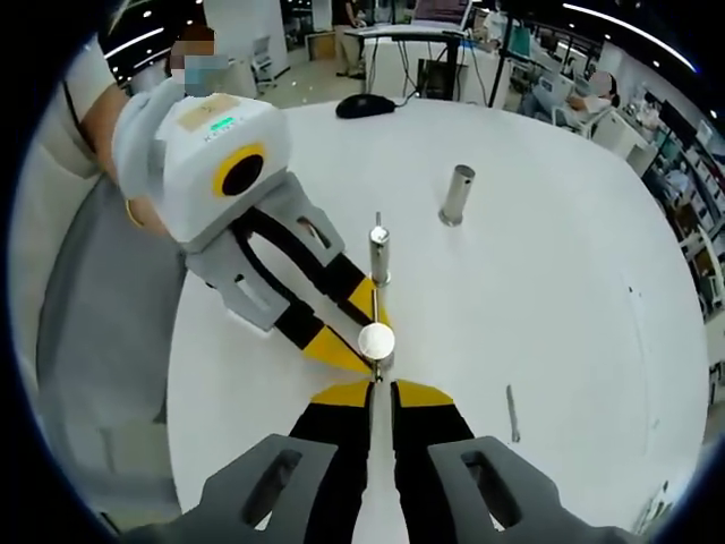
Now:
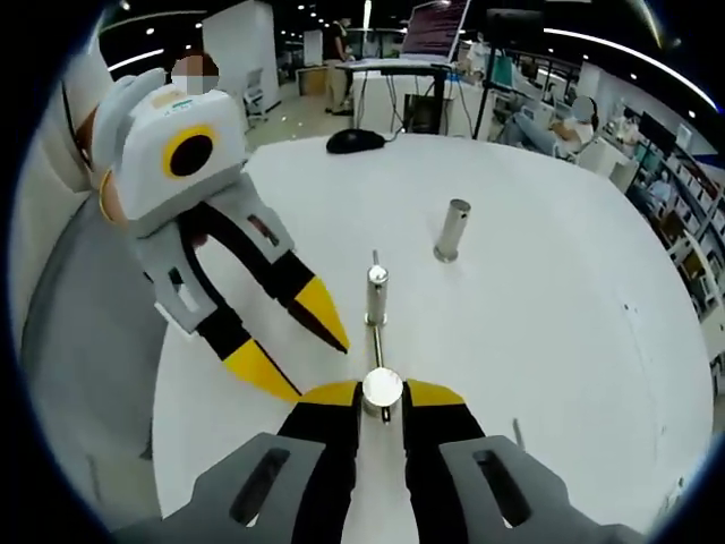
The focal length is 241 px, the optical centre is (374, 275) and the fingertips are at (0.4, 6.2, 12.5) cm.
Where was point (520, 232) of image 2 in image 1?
[527, 202]
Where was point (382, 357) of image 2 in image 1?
[380, 313]
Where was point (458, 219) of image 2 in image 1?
[462, 185]
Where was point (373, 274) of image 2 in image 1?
[374, 235]
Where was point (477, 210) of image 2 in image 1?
[483, 177]
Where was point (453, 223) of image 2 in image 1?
[458, 188]
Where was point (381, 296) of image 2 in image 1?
[382, 255]
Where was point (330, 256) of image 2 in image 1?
[337, 218]
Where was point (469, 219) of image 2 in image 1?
[473, 185]
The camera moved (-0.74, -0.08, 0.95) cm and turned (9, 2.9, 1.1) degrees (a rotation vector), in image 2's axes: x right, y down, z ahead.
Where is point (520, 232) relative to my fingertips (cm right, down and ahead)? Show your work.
Same point in image 1: (527, 202)
Lens distortion: too large to triangulate
Estimated depth ≈ 27.4 cm
Right of the camera ≈ 19.3 cm
Down from the camera ≈ -5.7 cm
Offset = (right, down, depth) - fingertips = (19.3, -5.7, 27.4) - (0.4, 6.2, 12.5) = (18.9, -11.9, 14.9) cm
Would closing now pinch that exact spot? no
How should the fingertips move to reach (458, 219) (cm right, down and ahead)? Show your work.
Same point in image 1: (462, 185)
Lens distortion: too large to triangulate
Estimated depth ≈ 19.8 cm
Right of the camera ≈ 7.4 cm
Down from the camera ≈ -4.9 cm
Offset = (right, down, depth) - fingertips = (7.4, -4.9, 19.8) - (0.4, 6.2, 12.5) = (7.0, -11.1, 7.3) cm
Would closing now pinch that exact spot? no
